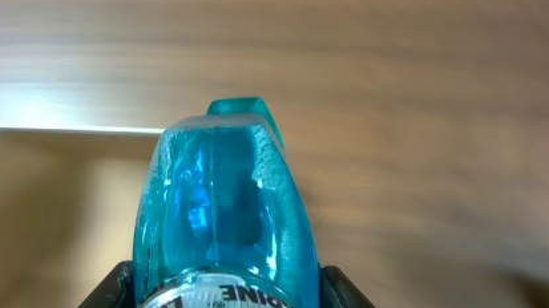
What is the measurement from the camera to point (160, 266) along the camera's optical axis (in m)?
0.080

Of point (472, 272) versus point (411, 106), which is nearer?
point (472, 272)

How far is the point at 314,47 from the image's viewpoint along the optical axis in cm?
40.3

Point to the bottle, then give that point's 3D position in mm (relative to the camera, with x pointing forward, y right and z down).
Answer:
(222, 206), at (81, -10, 10)

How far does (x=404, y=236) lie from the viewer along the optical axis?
0.363 metres

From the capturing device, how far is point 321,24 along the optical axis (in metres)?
0.408

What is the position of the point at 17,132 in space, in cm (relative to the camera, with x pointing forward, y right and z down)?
(30.1, -18.9, -1.6)

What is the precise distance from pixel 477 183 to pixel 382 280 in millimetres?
112

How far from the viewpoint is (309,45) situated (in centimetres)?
40.4

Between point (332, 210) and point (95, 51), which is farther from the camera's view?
point (95, 51)

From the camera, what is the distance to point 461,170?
0.371 metres

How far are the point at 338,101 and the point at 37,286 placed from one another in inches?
12.26

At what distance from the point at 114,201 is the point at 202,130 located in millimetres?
324

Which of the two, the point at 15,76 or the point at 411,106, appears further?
the point at 15,76

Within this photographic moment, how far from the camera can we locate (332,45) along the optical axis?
40.2 cm

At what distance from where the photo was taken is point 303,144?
38.4 cm

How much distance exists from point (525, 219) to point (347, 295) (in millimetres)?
338

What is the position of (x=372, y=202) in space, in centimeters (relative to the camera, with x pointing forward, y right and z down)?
(37.0, 8.1, 4.0)
